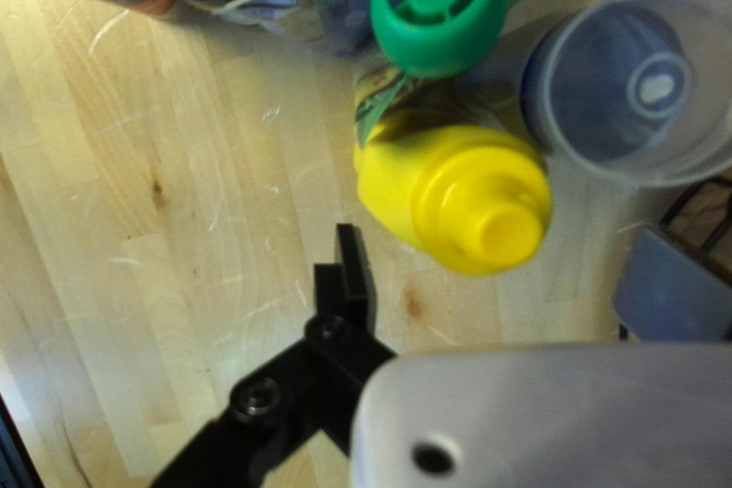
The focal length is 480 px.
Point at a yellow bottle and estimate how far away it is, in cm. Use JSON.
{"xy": [453, 185], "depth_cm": 14.0}
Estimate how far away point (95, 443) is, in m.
0.354
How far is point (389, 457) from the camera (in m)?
0.066
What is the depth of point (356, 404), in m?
0.091
